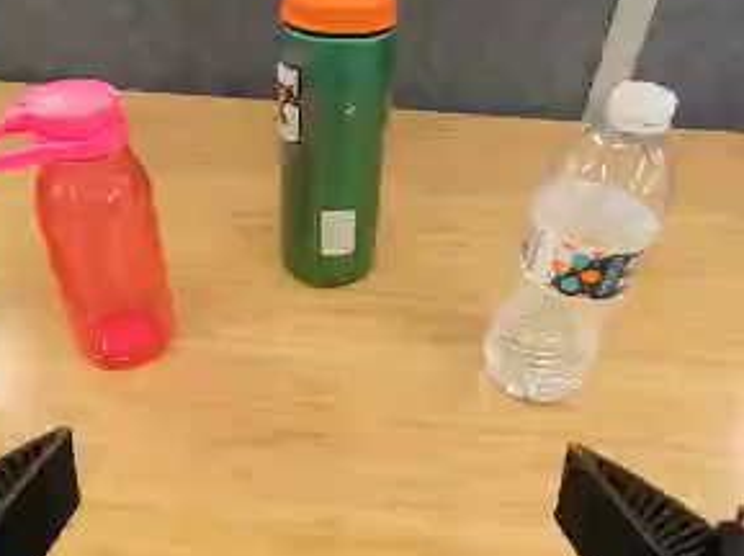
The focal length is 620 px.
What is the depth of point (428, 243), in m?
0.521
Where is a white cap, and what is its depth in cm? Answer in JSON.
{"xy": [639, 106], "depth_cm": 27.2}
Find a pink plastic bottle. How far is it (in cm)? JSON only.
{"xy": [96, 209], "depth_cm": 33.0}
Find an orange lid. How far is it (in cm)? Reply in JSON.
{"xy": [335, 3], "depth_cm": 34.7}
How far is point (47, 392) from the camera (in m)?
0.386
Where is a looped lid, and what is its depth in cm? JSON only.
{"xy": [73, 119], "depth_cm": 30.1}
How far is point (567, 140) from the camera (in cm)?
68.1
